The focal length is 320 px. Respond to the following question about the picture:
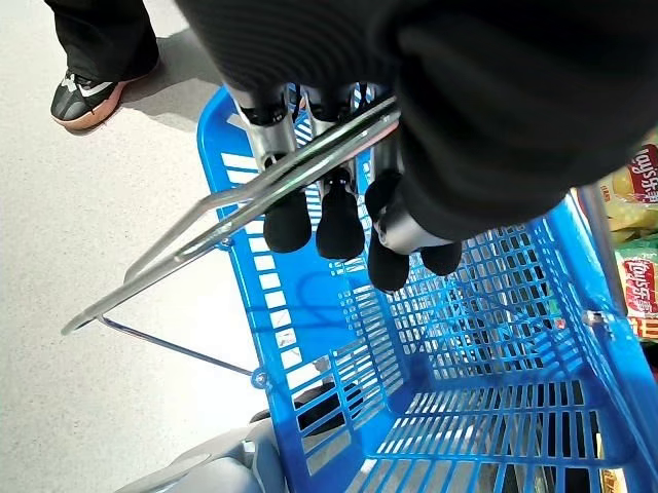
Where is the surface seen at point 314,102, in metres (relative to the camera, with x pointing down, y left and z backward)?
(-0.053, 0.007, -0.106)

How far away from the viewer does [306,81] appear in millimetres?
75

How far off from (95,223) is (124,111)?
24.8 cm

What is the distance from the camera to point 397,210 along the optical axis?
91 millimetres

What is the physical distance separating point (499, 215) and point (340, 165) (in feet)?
0.19

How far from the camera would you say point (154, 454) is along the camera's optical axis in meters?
0.53

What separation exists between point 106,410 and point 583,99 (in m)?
0.69

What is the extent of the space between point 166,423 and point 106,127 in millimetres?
584

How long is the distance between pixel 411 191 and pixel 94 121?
0.80 m

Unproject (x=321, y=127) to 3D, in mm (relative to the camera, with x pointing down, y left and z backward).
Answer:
(-49, 5, -116)

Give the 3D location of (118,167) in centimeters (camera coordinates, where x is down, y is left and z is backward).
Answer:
(-19.1, 42.8, -63.7)

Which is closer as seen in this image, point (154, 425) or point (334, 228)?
point (334, 228)

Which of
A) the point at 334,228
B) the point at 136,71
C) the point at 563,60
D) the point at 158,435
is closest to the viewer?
the point at 563,60

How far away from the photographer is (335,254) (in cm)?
12.6

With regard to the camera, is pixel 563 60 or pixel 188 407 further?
pixel 188 407

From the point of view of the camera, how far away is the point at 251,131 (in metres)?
0.11

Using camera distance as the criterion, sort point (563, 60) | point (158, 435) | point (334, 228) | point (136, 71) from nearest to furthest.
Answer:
1. point (563, 60)
2. point (334, 228)
3. point (158, 435)
4. point (136, 71)

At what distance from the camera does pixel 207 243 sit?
0.399 feet

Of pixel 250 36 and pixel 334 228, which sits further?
pixel 334 228

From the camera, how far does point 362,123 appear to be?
0.09m

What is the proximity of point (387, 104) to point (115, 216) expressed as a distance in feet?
2.25

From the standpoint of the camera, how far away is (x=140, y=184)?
2.079 ft

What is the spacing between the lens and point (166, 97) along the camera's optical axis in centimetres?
68.4
